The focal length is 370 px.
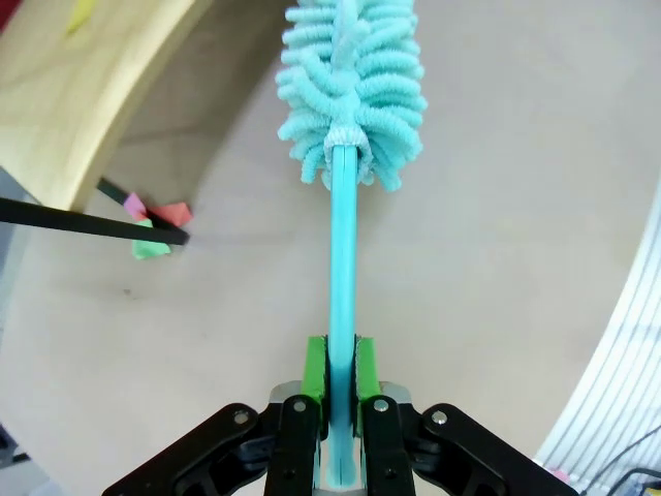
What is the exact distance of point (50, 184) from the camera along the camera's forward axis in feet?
0.54

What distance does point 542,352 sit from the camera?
0.987 ft

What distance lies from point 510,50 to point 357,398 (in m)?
0.36

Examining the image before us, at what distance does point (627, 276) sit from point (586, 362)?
0.10 m

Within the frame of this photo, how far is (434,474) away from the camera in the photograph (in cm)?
9.4

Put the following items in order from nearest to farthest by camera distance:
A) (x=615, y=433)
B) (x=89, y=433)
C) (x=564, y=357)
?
(x=564, y=357) < (x=89, y=433) < (x=615, y=433)

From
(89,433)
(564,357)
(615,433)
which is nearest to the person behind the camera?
(564,357)

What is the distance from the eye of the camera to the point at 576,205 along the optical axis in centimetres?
30.2

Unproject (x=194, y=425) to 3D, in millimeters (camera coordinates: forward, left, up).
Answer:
(317, 135, -163)

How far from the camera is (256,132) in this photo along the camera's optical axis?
1.056 ft

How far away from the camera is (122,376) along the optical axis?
12.74 inches

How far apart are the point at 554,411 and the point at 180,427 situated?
364 mm

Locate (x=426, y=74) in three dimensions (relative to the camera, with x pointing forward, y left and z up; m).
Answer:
(0.314, -0.084, 0.166)

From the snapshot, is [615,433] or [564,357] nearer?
[564,357]

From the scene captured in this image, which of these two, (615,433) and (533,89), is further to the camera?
(615,433)

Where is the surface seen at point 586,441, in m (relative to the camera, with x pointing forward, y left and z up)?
(0.423, -0.377, -0.281)

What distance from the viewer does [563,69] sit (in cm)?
30.5

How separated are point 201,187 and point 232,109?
79mm

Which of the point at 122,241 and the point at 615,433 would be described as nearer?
the point at 122,241

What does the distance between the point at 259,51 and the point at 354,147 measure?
0.26m

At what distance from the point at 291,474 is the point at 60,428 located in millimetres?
436

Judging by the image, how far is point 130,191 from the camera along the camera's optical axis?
330 millimetres

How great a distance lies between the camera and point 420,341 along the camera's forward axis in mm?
308
